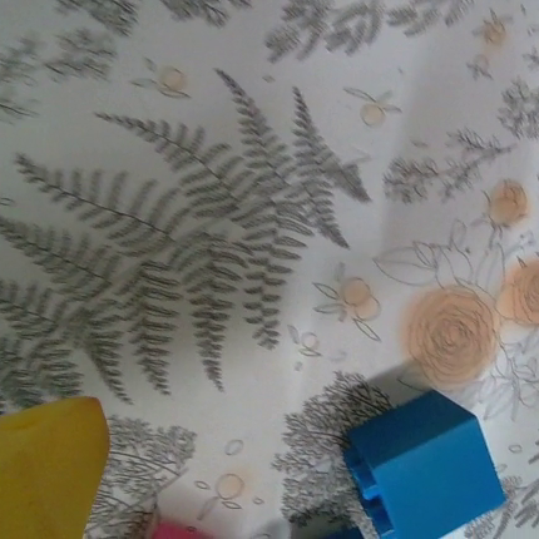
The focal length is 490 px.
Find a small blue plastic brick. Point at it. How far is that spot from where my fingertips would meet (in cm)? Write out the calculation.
Where the fingertips would meet: at (335, 417), depth ≈ 9.4 cm
Small blue plastic brick: at (418, 460), depth ≈ 15.4 cm
Ahead = object depth − fingertip depth = 15.4 − 9.4 = 6.0 cm
Right of the fingertips ≈ 2.7 cm
Down from the fingertips ≈ 3.6 cm
Straight-line distance = √(ahead² + right² + down²) = √(6.0² + 2.7² + 3.6²) = 7.5 cm
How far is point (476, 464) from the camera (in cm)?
15.8
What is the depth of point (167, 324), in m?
0.167
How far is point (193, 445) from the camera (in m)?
0.168
